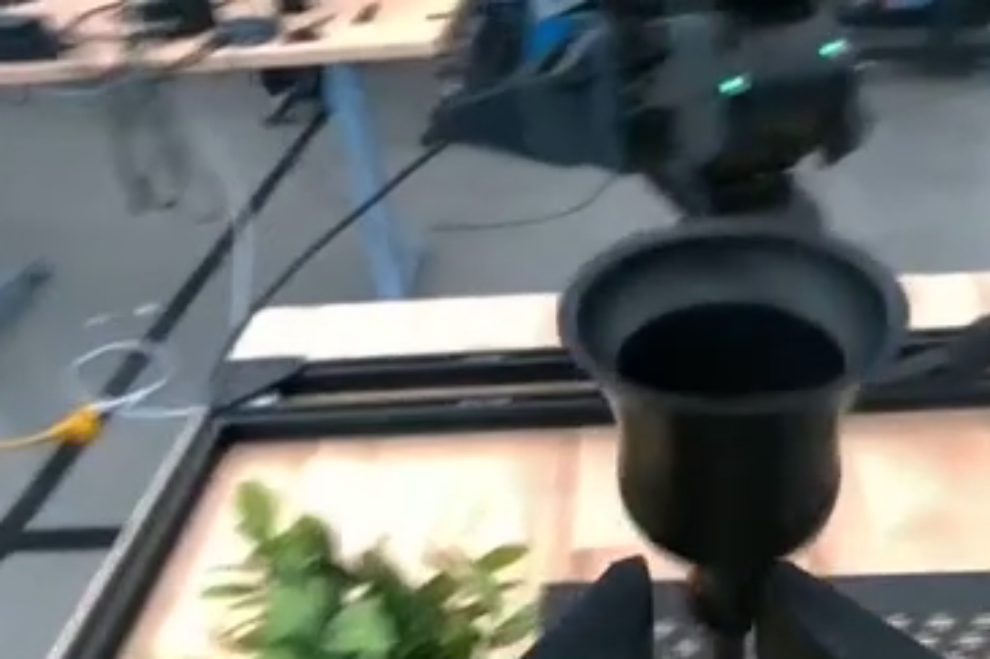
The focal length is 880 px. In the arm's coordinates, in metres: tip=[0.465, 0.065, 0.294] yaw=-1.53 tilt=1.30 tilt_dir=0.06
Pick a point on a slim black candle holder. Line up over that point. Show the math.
Slim black candle holder: at (733, 421)
Where the gripper would land: (709, 606)
Gap right in the image: about 0.003 m
Gap up in the image: about -0.006 m (as if seen from straight overhead; perspective puts the point's pixel above the landing spot)
Image right, in the arm's axes = (cos(yaw), sin(yaw)) = (cos(-1.53), sin(-1.53)) = (0.041, -0.999)
Image up, in the arm's axes = (-sin(yaw), cos(yaw)) = (0.999, 0.041)
Move = gap right * image right + gap up * image up = 0.003 * (0.041, -0.999) + (-0.006) * (0.999, 0.041) = (-0.006, -0.003) m
Target = tip + move = (0.465, 0.065) + (-0.006, -0.003) = (0.459, 0.062) m
Length of the move = sqrt((-0.006)^2 + (-0.003)^2) = 0.007 m
Lined up before the move (within 0.02 m)? 0.007 < 0.02, so yes
